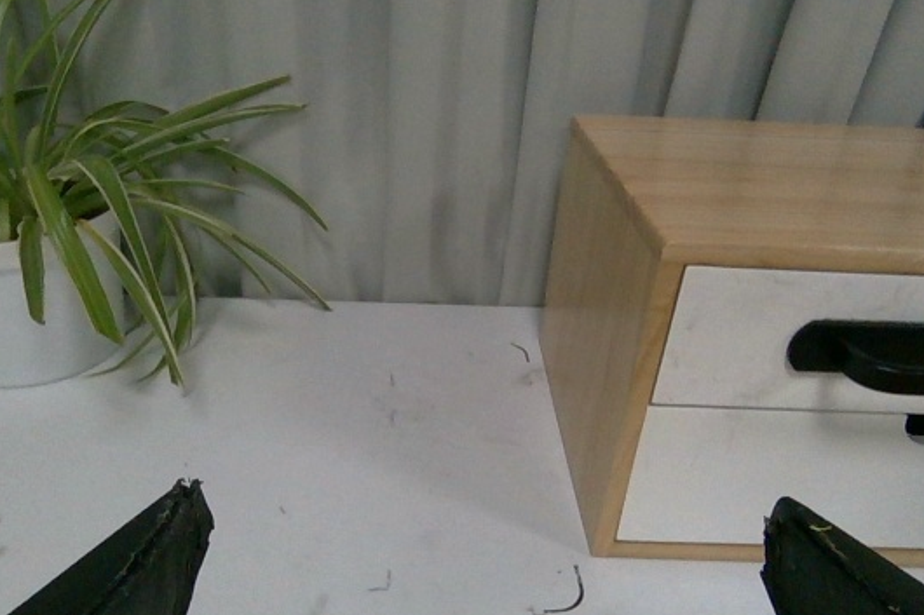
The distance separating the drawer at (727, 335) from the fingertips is 284 millimeters.
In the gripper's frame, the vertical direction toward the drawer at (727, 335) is down.
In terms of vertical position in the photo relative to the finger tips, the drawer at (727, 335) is further up.
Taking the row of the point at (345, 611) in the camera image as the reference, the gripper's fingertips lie above it.
